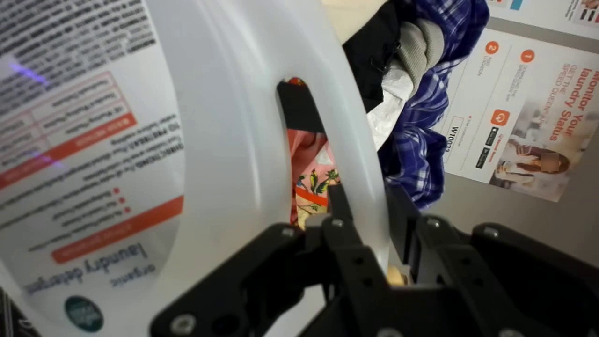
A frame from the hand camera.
Give the depth of point x=536, y=146 relative to the camera. I need it in mm.

roughly 970 millimetres

How far does point x=205, y=318 lie from the point of view of this shot, in mm?

roughly 83 millimetres

how far between point x=379, y=54 and point x=359, y=159
I need it in mm.

roughly 266 millimetres

How far away from the viewer does point x=359, y=159 sit, in mm?

roughly 147 millimetres

If you measured straight from point x=536, y=146 to point x=438, y=237 with a ruler, what would you get, in mm?

roughly 1054 millimetres

Which is the far one, point x=478, y=103 or point x=379, y=54?

point x=478, y=103

From this vantage point, how far off is point x=438, y=237, in mm?

roughly 117 millimetres

Find the distance between point x=568, y=222 and the camera. I need it in mm.

roughly 1021 millimetres

